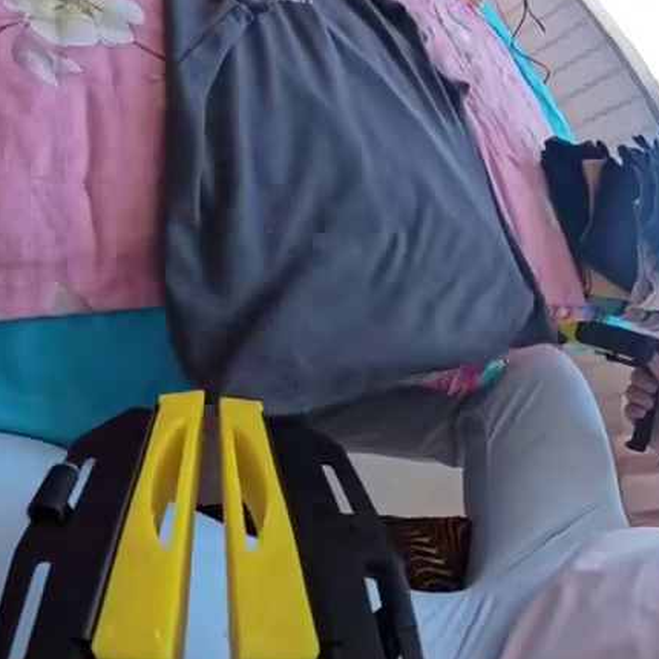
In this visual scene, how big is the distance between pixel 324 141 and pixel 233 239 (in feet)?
0.411

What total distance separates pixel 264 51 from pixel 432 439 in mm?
569

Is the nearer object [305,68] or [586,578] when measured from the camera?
[586,578]

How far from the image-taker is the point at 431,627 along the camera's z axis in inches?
11.17

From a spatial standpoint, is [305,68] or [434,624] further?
[305,68]

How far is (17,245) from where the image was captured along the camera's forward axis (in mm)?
174

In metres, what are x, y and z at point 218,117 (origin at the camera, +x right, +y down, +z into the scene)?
(-0.068, -0.145, 0.269)

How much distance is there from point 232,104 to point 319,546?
0.288 metres

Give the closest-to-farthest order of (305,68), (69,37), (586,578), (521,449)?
(69,37) → (586,578) → (305,68) → (521,449)

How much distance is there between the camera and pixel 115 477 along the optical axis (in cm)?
7.8

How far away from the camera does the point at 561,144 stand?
71.4 centimetres

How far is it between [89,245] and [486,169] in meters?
0.492

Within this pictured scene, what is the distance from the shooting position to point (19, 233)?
0.174 m

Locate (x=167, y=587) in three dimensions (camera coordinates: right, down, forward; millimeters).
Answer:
(-25, 43, 60)

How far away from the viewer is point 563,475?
17.06 inches

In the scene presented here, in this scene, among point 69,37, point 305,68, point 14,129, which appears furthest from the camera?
point 305,68

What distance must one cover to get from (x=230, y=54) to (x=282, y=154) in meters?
0.095

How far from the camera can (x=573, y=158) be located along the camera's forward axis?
2.286 ft

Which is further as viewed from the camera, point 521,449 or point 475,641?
point 521,449

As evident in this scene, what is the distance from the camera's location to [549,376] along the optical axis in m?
0.555

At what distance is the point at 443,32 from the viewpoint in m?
0.699

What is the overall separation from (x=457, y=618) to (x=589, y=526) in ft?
0.612

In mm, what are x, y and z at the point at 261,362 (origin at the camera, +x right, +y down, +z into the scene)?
(-43, 21, 273)
